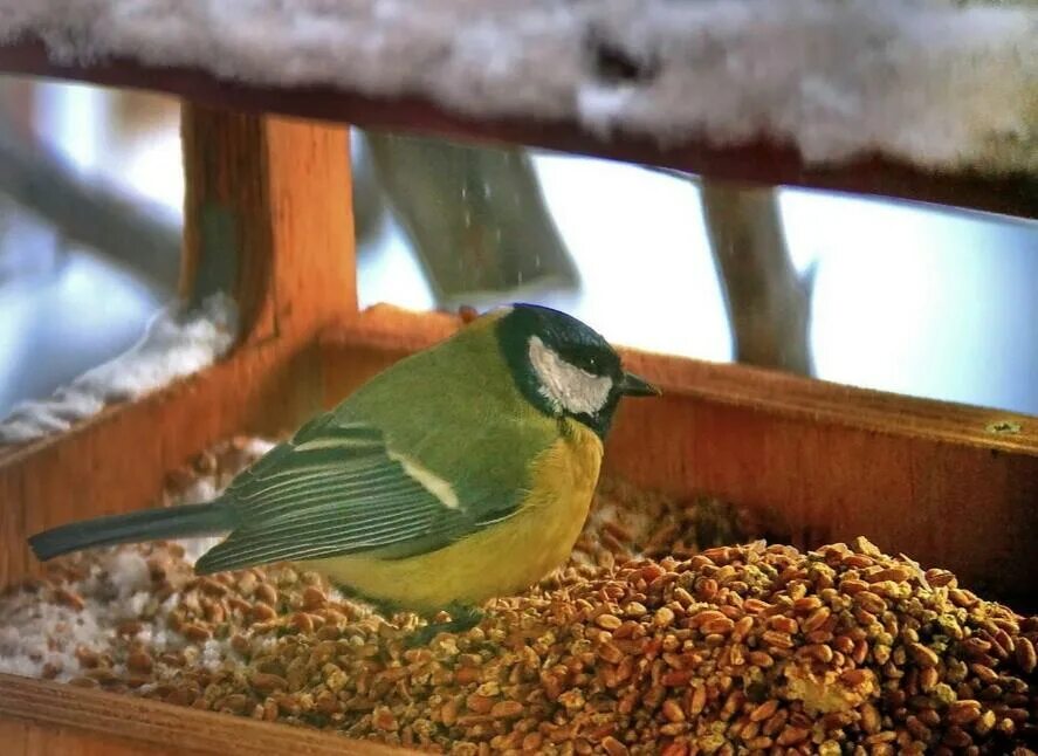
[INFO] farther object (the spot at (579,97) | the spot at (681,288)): the spot at (681,288)
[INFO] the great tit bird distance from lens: 0.389 metres
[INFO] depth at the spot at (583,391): 0.392 metres
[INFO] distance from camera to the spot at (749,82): 0.333 metres
